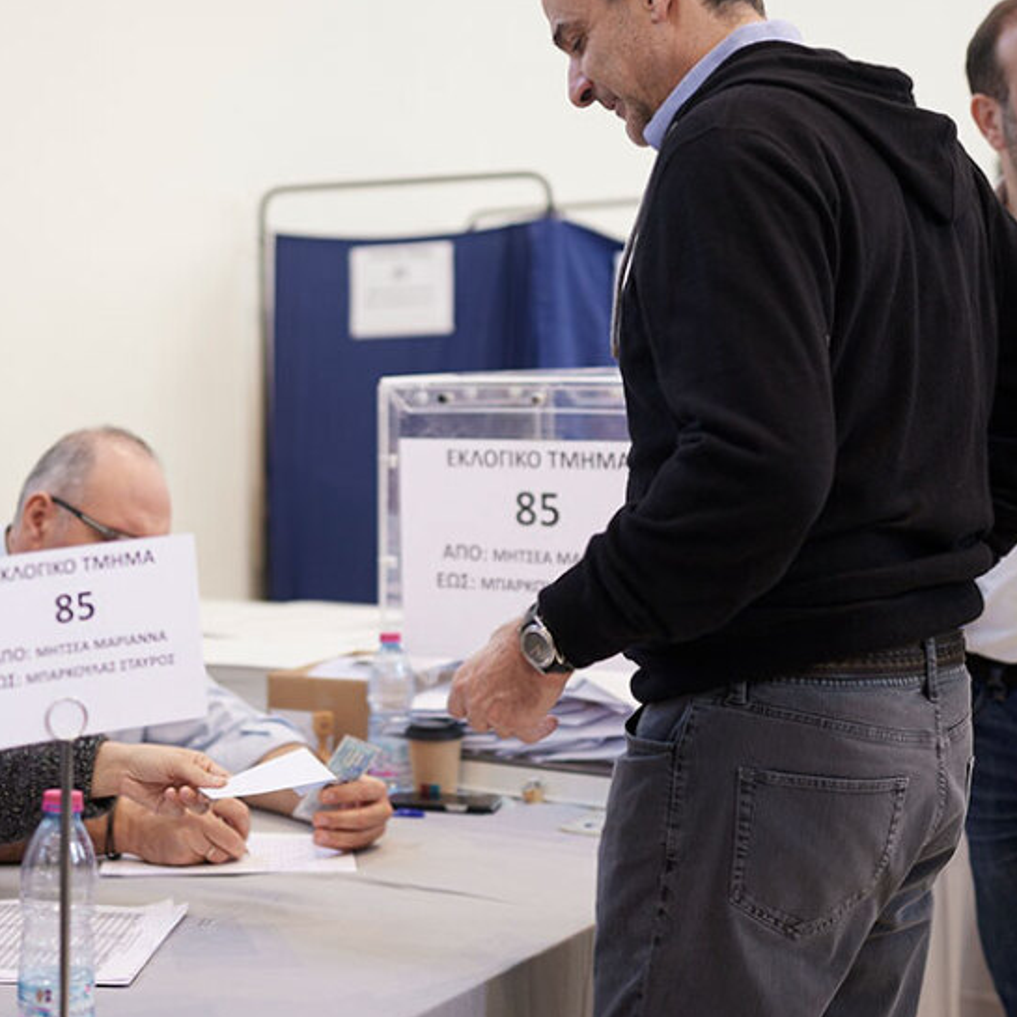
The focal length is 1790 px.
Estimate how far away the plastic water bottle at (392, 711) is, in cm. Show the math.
Opposite edges: (390, 631), (390, 791)
True span ≈ 21.3 cm
Span in pixels = 791 - 631 = 160 px
Depth = focal length · true span / span in pixels = 1790 · 21.3 / 160 = 238.3 cm
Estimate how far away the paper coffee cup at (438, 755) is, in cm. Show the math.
Opposite edges: (434, 714), (434, 796)
True span ≈ 10.4 cm
Span in pixels = 796 - 714 = 82 px
Depth = focal length · true span / span in pixels = 1790 · 10.4 / 82 = 227.0 cm
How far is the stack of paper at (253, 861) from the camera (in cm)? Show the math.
Opposite edges: (100, 859), (354, 856)
True span ≈ 27.2 cm
Span in pixels = √((354 - 100)² + (859 - 856)²) = 254 px
Depth = focal length · true span / span in pixels = 1790 · 27.2 / 254 = 191.7 cm
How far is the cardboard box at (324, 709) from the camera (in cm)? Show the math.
Opposite edges: (267, 707), (369, 707)
True span ≈ 14.1 cm
Span in pixels = 369 - 267 = 102 px
Depth = focal length · true span / span in pixels = 1790 · 14.1 / 102 = 247.4 cm
